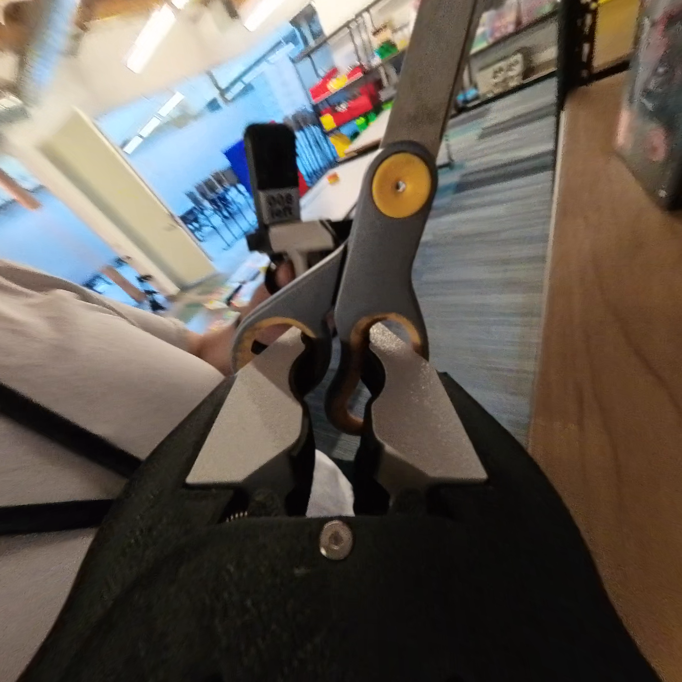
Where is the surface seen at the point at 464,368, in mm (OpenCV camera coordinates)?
(674, 150, 1558)

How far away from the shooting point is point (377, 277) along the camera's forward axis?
3.75 inches

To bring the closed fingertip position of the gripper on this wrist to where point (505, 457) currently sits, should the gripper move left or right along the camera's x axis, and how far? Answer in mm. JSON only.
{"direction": "right", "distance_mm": 41}

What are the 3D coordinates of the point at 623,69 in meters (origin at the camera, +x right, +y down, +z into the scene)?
(0.443, -0.426, 0.449)

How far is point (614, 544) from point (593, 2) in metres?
0.62

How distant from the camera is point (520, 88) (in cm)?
421.0

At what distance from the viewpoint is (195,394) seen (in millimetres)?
277

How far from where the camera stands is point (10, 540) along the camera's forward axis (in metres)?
0.16

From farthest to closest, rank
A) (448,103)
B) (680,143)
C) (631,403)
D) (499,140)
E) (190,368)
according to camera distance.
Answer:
(499,140) → (190,368) → (680,143) → (631,403) → (448,103)

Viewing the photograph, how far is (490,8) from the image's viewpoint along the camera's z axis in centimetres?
373.4

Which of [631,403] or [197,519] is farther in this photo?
[631,403]

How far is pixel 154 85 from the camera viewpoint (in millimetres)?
4615

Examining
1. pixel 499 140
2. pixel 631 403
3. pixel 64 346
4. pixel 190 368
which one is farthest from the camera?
pixel 499 140

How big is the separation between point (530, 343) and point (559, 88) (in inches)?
50.14

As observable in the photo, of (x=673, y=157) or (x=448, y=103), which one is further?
(x=673, y=157)

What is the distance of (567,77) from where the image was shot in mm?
431

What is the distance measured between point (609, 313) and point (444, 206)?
3.13 m

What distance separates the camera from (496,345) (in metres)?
1.57

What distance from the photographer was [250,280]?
1.78 metres

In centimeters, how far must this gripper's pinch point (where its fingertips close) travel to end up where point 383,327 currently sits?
4.1

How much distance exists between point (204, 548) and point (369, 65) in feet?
21.52

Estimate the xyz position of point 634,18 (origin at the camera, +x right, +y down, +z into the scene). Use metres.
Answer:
(0.551, -0.607, 0.538)

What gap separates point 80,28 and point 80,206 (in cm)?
224.3

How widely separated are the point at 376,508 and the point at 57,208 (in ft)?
18.72

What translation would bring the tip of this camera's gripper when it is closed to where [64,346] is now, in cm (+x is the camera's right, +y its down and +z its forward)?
(-22.8, 1.8, 8.4)

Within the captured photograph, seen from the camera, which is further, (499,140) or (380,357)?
(499,140)

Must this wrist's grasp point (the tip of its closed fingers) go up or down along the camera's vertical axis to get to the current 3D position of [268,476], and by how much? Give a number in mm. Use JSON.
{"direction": "down", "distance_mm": 45}
